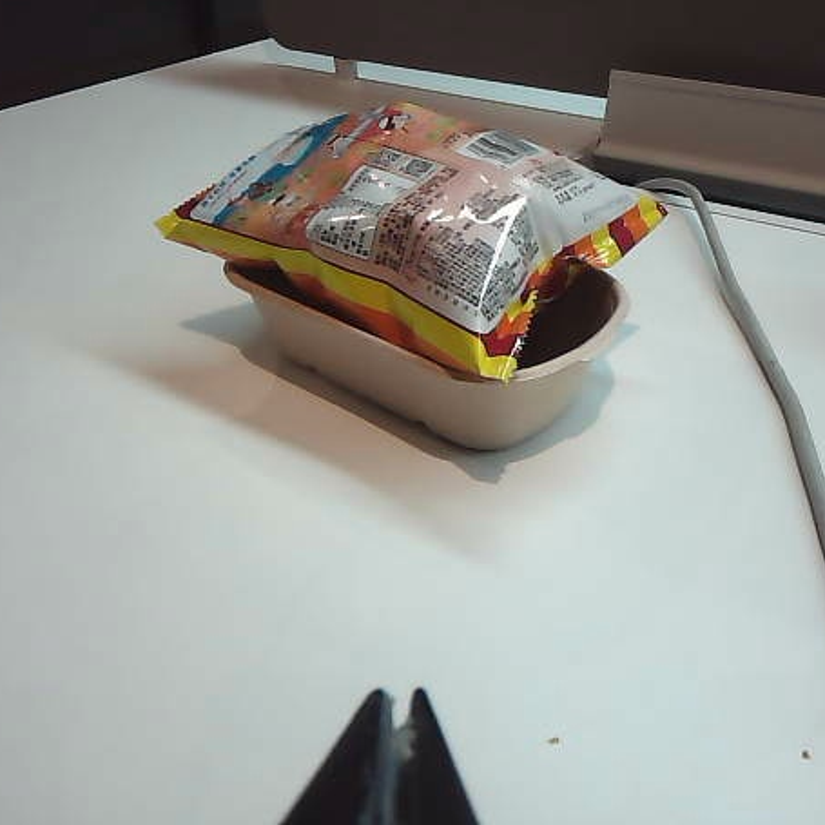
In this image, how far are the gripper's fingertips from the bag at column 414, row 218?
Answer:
242mm
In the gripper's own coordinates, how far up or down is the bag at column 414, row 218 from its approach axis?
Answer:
28mm down
